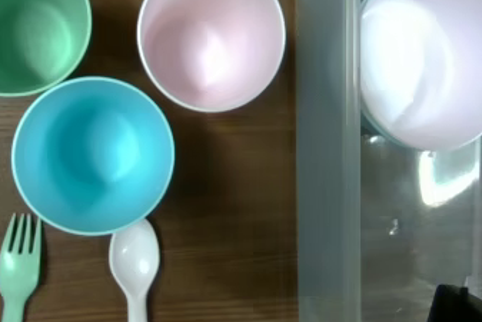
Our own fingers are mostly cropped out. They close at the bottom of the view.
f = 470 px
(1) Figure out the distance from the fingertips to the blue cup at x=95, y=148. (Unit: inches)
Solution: 8.6
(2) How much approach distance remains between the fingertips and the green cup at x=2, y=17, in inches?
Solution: 8.4
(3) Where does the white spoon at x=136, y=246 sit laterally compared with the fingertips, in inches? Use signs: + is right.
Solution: -1.9
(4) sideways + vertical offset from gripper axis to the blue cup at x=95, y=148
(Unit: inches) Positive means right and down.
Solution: (-2.9, 2.5)
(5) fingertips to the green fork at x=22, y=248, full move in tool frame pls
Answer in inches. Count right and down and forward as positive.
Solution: (-4.6, 4.6, 6.4)
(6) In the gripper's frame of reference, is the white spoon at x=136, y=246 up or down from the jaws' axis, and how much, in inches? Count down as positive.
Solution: 4.9
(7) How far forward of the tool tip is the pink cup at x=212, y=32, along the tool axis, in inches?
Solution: 9.5
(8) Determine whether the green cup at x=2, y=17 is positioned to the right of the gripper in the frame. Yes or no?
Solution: no
